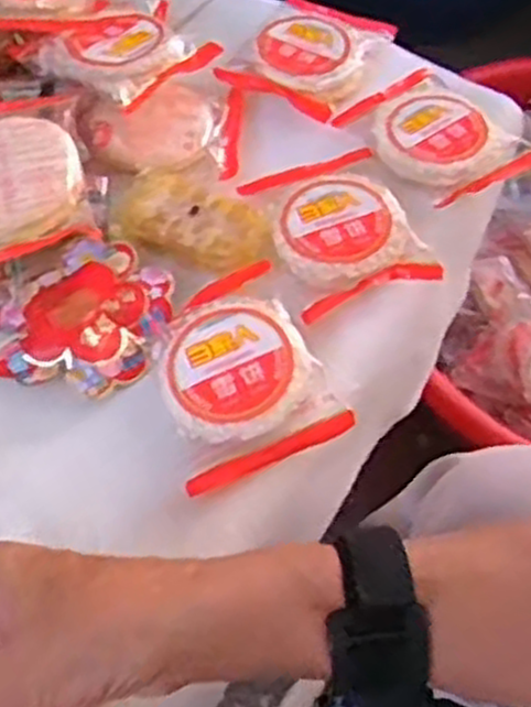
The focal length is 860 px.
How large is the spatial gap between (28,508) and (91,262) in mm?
136

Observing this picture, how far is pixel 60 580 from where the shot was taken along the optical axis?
13.27 inches

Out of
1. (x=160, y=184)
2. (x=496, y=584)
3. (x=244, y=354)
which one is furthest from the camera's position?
(x=160, y=184)

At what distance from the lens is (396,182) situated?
515mm

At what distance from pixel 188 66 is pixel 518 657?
1.286ft

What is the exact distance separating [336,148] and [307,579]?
0.297m

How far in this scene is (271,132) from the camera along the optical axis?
54.0 cm

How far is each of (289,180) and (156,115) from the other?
9.5 centimetres

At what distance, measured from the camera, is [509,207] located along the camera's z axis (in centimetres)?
97.2

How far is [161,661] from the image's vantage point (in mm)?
321

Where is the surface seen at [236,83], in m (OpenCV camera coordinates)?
(-0.020, -0.181, 0.558)

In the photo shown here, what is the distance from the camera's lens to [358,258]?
0.481 meters

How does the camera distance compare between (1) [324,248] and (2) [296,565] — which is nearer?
(2) [296,565]

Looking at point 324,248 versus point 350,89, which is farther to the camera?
point 350,89

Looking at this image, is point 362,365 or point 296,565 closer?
point 296,565

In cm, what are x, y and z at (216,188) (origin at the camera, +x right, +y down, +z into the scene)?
(-3.0, -10.2, 52.5)

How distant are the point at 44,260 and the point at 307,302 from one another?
0.156m

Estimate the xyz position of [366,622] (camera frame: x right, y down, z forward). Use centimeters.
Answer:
(3.7, 9.6, 32.4)

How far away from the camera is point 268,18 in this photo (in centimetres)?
58.3

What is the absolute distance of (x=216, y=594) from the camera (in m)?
0.322

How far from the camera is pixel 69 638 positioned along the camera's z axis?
1.068ft

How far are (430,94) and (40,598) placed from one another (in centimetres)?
38.2

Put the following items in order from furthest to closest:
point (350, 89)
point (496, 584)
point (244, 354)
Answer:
point (350, 89)
point (244, 354)
point (496, 584)
